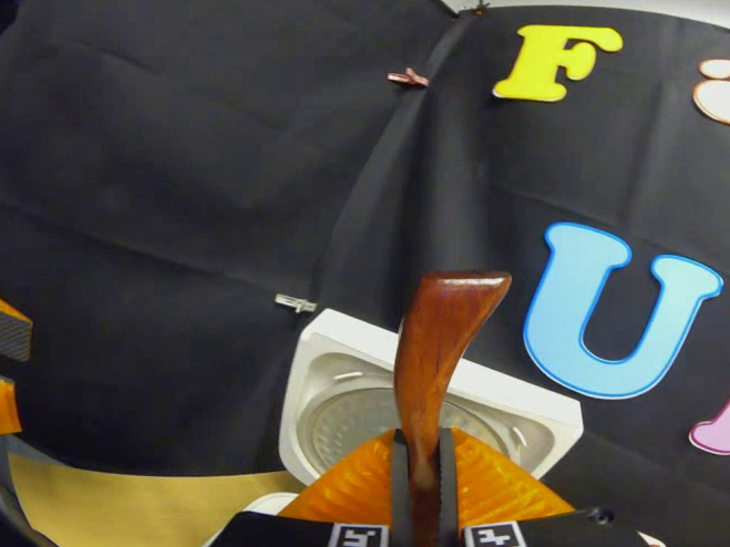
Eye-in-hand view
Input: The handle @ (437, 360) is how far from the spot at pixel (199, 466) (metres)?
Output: 1.293
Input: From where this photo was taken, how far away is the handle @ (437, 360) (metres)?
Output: 0.104
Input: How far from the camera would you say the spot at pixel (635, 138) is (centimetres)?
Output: 48.1
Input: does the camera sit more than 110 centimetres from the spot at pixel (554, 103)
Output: no
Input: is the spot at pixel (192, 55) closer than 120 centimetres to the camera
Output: yes
